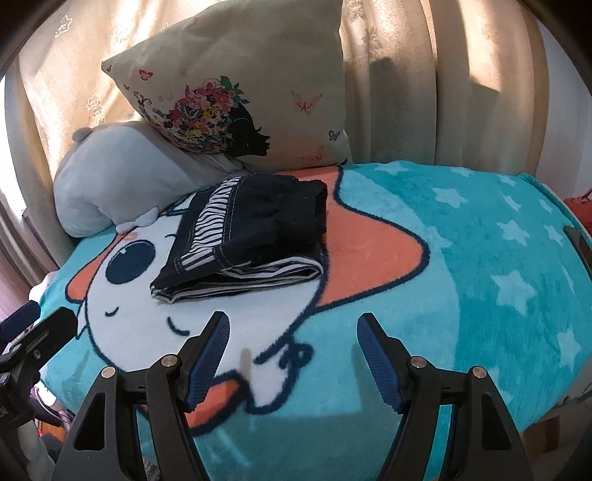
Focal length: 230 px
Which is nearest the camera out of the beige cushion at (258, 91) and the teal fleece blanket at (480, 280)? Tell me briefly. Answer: Going with the teal fleece blanket.
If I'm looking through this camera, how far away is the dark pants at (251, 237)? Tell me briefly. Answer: 0.170 metres from the camera.
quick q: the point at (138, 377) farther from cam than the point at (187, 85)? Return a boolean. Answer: false
